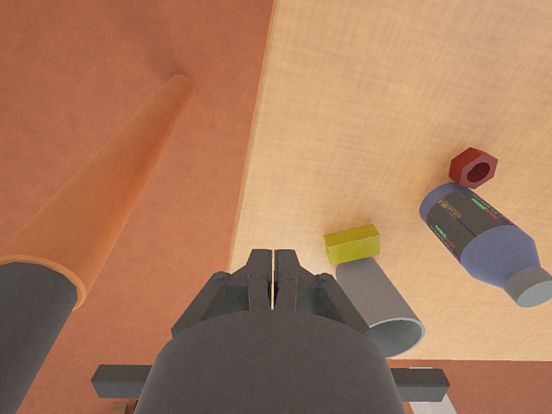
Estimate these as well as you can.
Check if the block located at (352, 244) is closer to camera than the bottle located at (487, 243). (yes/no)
no
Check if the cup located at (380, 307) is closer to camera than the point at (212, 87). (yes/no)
yes
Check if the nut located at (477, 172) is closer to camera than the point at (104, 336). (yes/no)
yes
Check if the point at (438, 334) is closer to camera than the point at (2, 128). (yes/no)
yes
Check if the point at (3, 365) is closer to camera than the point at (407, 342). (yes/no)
yes
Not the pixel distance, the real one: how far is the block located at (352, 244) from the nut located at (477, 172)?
0.136 m
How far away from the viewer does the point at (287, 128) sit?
0.235 m
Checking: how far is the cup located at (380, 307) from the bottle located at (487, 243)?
0.101 m
